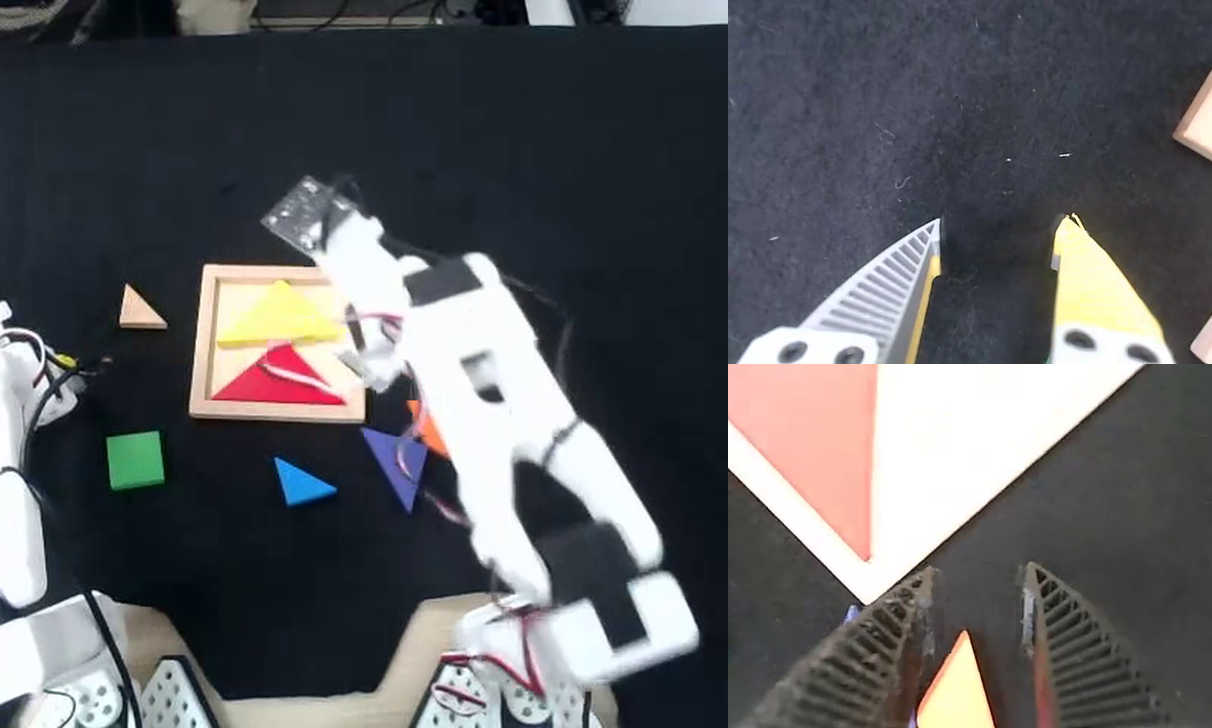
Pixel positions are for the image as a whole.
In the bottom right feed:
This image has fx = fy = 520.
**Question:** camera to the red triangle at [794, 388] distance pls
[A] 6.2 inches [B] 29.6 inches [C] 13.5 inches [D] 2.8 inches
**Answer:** [A] 6.2 inches

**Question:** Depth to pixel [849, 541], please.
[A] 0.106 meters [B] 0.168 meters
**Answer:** [B] 0.168 meters

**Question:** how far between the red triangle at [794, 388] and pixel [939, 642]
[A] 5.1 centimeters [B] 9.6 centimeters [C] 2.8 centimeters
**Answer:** [B] 9.6 centimeters

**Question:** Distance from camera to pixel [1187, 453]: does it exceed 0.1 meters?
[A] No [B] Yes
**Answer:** [B] Yes

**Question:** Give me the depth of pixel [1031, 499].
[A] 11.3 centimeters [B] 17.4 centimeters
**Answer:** [B] 17.4 centimeters

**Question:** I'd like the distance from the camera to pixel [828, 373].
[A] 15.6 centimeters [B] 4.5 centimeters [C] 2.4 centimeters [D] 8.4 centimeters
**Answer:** [A] 15.6 centimeters

